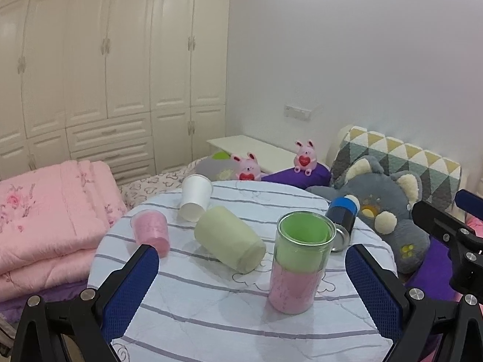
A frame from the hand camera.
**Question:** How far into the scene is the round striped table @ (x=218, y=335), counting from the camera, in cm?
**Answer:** approximately 23.1 centimetres

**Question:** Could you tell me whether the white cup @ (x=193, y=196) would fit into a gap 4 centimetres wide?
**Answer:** no

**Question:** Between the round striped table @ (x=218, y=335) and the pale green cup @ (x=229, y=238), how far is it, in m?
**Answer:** approximately 0.145 metres

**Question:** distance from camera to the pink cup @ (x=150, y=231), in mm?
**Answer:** approximately 336 millimetres

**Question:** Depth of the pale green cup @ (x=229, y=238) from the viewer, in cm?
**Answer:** approximately 33.1 centimetres

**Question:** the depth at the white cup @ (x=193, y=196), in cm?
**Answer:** approximately 44.3 centimetres

